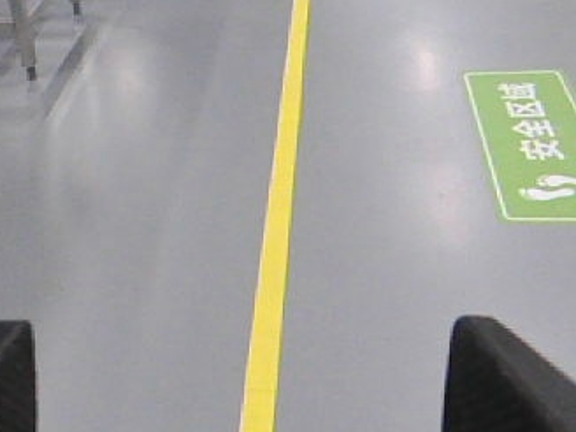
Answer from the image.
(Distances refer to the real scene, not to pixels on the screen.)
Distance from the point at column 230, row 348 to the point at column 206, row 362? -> Looks like 0.06 m.
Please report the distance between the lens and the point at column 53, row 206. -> The camera is 2.03 m from the point at column 53, row 206.
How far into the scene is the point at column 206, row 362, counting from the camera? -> Approximately 1.58 m.
